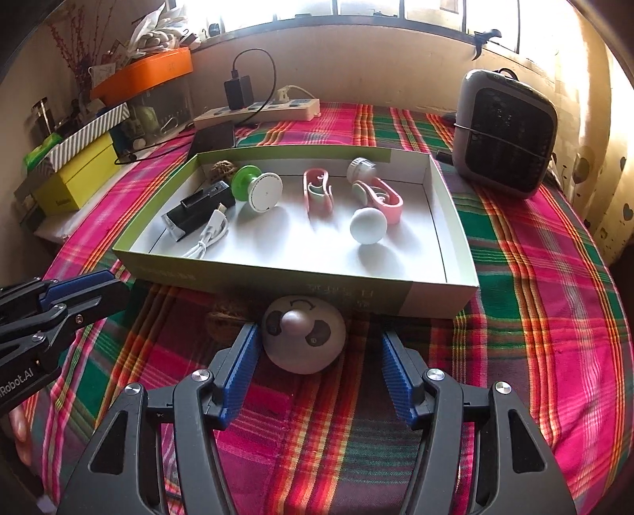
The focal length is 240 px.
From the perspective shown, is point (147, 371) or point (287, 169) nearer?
point (147, 371)

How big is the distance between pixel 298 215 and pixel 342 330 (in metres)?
0.110

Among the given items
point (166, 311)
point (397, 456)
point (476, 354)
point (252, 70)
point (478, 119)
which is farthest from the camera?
point (252, 70)

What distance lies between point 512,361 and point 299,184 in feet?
0.745

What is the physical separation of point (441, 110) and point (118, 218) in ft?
2.062

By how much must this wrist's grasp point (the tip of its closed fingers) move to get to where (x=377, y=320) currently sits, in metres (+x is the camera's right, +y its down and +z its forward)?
(0.034, -0.006, 0.004)

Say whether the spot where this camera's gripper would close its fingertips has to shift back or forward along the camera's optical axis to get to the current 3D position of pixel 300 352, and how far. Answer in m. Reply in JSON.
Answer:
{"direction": "back", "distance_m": 0.019}

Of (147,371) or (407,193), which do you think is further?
(407,193)

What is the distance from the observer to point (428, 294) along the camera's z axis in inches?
4.37

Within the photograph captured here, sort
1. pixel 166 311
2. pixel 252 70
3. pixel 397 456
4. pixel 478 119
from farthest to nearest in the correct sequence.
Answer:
pixel 252 70 → pixel 478 119 → pixel 166 311 → pixel 397 456

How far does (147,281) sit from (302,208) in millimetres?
142

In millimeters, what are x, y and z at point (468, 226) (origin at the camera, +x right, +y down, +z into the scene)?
(133, -34, 180)

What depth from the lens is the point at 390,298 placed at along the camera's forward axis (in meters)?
0.119

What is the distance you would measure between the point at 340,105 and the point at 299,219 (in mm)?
381

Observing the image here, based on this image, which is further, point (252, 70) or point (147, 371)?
point (252, 70)

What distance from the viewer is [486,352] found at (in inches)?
4.39

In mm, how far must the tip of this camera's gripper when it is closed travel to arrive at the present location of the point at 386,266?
64

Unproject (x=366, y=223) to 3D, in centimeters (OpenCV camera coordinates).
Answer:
(3.3, -2.8, 15.6)

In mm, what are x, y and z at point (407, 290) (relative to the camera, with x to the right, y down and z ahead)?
(45, 12, 111)

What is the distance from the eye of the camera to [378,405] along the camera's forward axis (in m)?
0.104

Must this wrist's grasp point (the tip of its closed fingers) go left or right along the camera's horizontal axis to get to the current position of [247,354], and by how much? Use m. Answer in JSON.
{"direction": "left", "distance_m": 0.030}

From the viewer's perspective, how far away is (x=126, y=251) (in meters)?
0.133

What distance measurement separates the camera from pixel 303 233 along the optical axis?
0.180 meters

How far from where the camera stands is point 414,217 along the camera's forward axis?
185mm

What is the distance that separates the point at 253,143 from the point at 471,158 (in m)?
0.278

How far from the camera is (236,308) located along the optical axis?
0.396 feet

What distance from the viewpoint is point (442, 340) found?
0.398 ft
